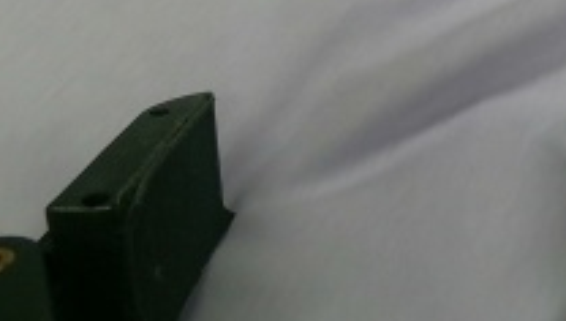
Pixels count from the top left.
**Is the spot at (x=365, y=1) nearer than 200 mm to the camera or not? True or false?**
True.

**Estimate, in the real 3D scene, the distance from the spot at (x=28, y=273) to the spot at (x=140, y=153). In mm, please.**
20 mm.

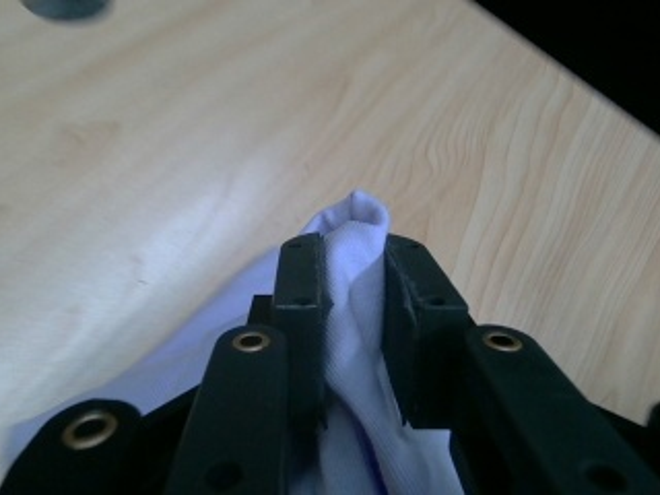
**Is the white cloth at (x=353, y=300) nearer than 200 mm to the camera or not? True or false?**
True.

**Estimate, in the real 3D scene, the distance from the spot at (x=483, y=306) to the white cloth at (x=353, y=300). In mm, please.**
162 mm.

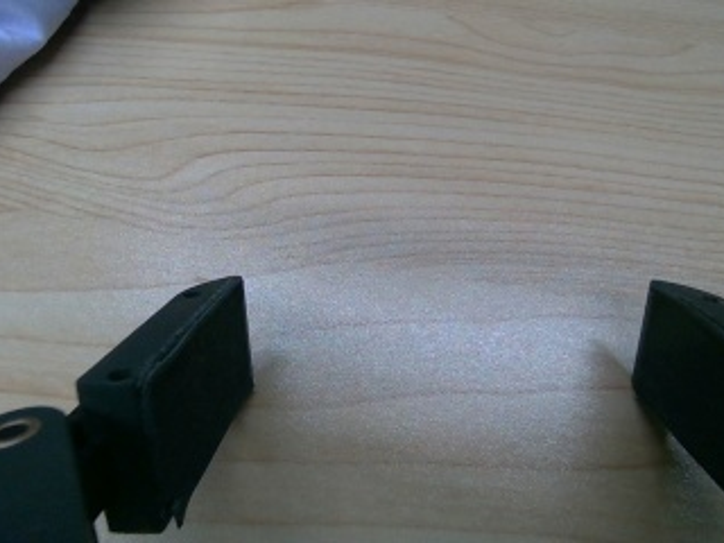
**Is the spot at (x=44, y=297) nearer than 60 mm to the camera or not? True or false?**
False.

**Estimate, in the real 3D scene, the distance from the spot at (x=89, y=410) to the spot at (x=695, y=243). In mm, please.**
125 mm.

